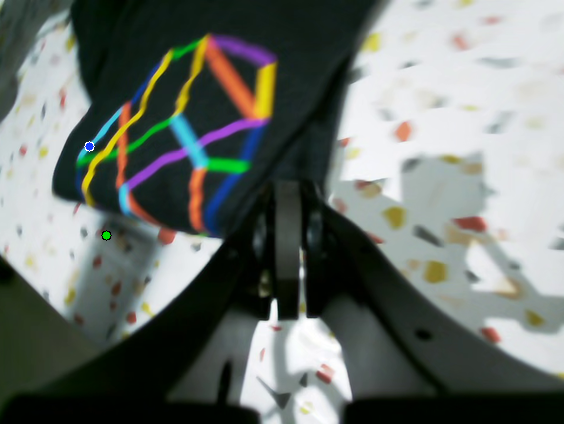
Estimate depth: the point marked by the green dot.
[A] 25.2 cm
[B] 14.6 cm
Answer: A
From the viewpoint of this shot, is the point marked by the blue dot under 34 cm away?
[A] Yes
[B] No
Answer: A
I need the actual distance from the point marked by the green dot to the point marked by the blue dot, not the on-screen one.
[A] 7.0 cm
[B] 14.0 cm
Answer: A
